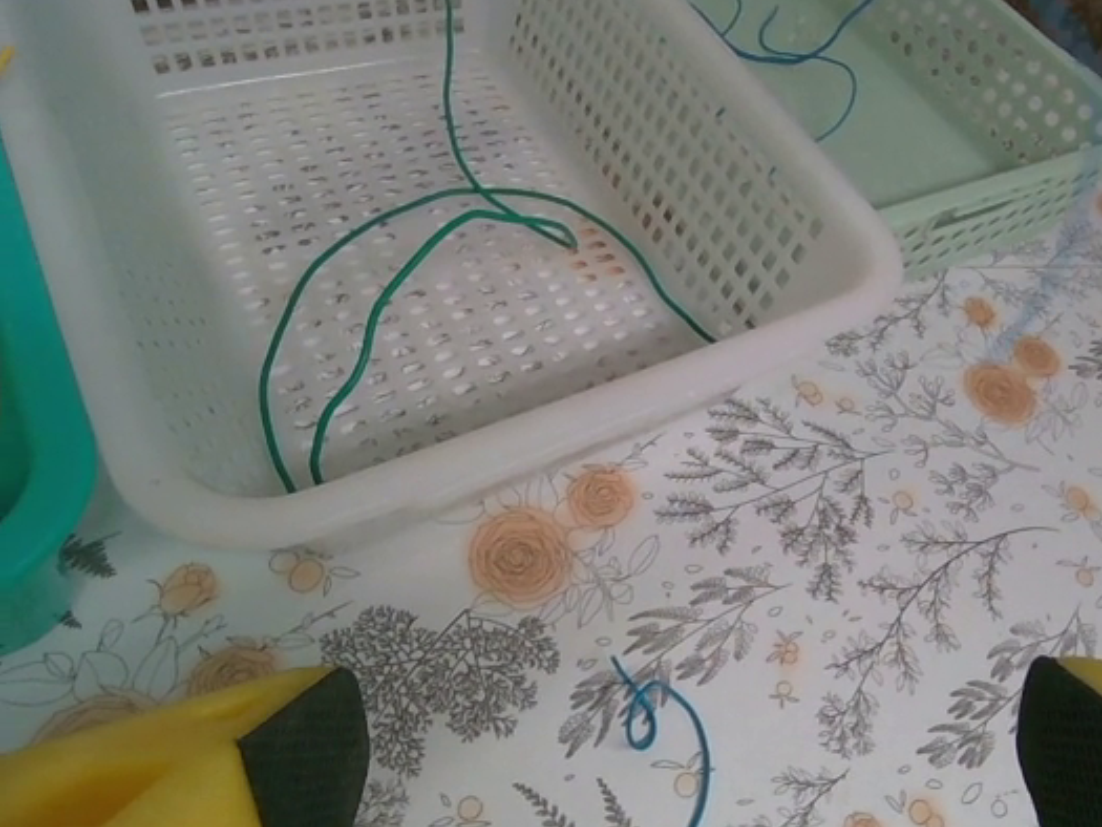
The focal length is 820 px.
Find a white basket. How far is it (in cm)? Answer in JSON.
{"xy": [219, 99], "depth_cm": 41.8}
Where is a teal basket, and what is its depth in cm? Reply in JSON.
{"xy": [47, 450], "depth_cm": 19.8}
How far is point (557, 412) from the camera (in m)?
0.234
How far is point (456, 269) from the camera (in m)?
0.387
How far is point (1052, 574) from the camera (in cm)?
36.7
